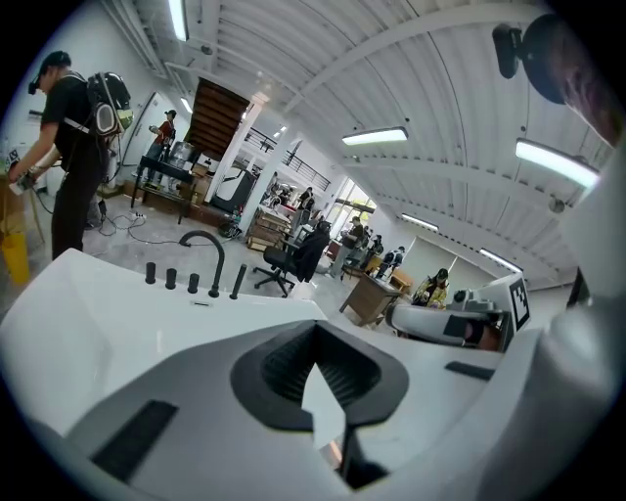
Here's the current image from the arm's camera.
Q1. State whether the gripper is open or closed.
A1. Open

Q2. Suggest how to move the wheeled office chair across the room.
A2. Push it gently by its backrest.

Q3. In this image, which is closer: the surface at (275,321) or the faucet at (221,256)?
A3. the faucet at (221,256)

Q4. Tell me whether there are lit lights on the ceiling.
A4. Yes, there are.

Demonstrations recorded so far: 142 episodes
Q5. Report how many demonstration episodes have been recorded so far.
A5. So far, 142 episodes have been recorded.

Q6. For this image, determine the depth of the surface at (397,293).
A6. 5.4 feet

